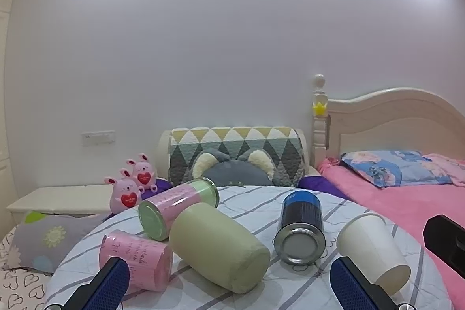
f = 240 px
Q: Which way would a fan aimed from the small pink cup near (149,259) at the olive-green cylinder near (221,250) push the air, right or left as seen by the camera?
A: Right
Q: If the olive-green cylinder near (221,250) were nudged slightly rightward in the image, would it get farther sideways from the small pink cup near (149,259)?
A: Yes
